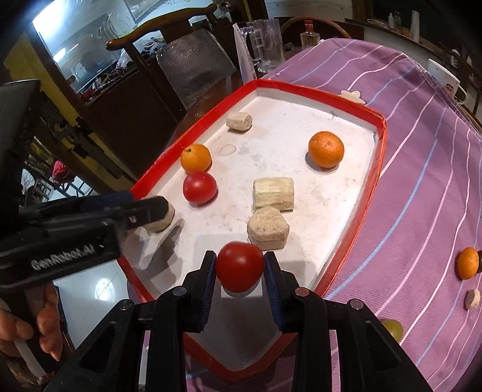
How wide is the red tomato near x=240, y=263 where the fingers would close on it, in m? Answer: About 0.030 meters.
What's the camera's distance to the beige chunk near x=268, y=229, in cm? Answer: About 12.4 centimeters.
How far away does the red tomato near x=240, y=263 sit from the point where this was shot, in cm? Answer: About 10.6 centimeters.
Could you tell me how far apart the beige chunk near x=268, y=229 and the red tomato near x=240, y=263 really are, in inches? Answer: About 1.3 inches.
